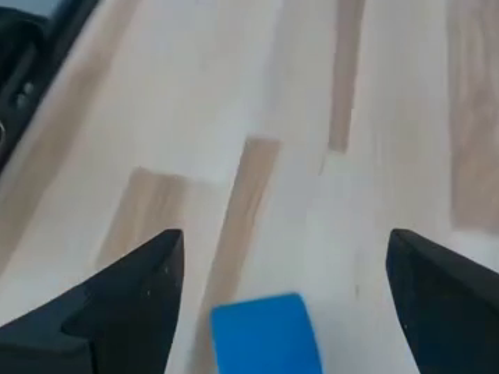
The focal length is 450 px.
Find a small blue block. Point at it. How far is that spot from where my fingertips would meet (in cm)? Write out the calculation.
Where the fingertips would meet: pixel (288, 249), depth: about 10.9 cm
Small blue block: pixel (262, 331), depth: about 14.5 cm
Forward = object depth - fingertip depth = 14.5 - 10.9 = 3.6 cm
Right of the fingertips: about -0.5 cm
Down from the fingertips: about 3.2 cm
Distance = sqrt(forward^2 + right^2 + down^2) = sqrt(3.6^2 + (-0.5)^2 + 3.2^2) = 4.8 cm
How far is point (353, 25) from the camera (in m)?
0.23
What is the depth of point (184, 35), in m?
0.23
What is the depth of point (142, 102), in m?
0.21
